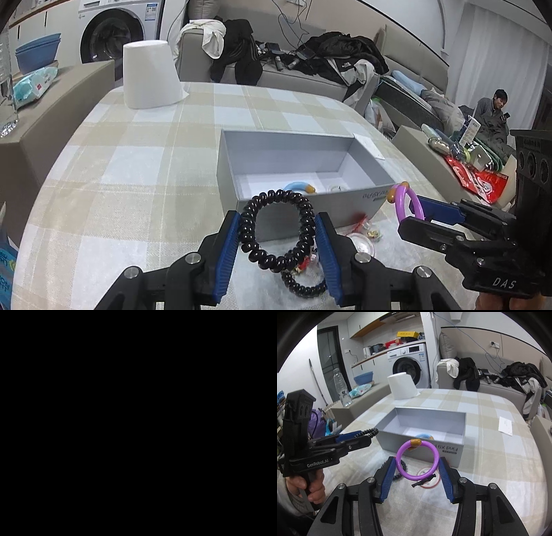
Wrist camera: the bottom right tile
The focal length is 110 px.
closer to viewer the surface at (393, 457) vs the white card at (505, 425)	The surface at (393, 457)
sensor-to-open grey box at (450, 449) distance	158mm
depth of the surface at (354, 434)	182mm
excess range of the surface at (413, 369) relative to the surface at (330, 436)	1144mm
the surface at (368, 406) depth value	524mm
